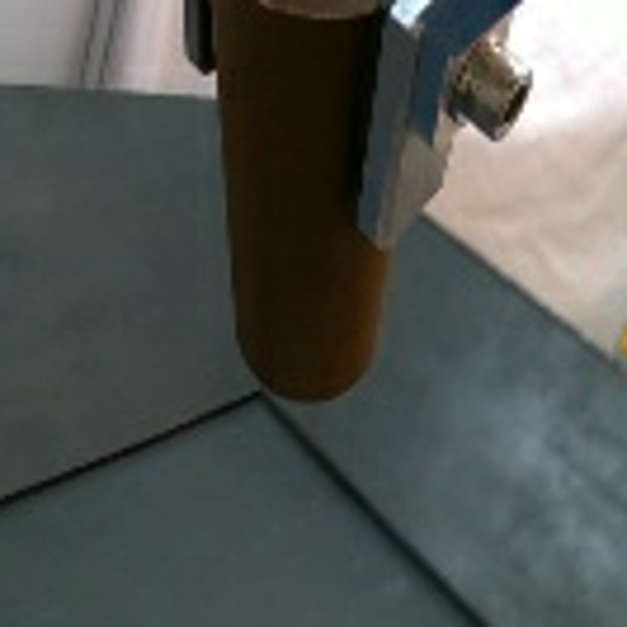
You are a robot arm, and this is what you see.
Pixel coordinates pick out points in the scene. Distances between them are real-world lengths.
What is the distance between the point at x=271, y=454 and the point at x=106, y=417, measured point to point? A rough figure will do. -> About 154 mm
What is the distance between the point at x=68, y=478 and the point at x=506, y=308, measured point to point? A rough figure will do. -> About 388 mm
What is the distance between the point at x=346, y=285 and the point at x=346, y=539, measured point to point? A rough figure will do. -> About 452 mm
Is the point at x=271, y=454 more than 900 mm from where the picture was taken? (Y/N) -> N
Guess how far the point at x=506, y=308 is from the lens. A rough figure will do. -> About 669 mm
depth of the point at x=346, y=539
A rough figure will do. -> About 591 mm
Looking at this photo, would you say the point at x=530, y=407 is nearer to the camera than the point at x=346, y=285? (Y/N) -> N
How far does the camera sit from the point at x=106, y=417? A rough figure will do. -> About 529 mm
